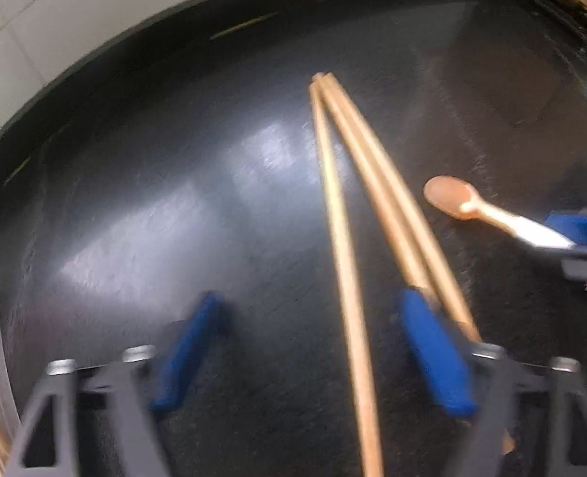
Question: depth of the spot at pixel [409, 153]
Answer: 15.4 cm or so.

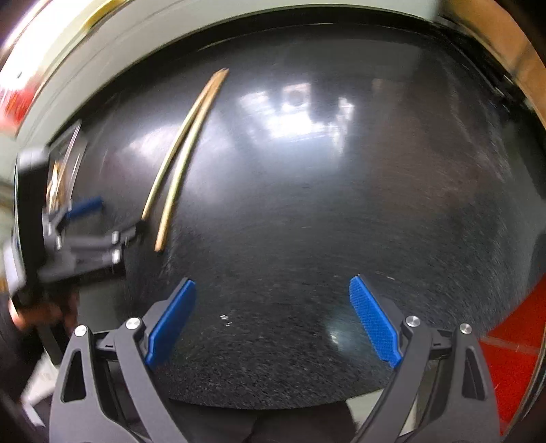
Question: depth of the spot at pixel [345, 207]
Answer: 16.1 cm or so.

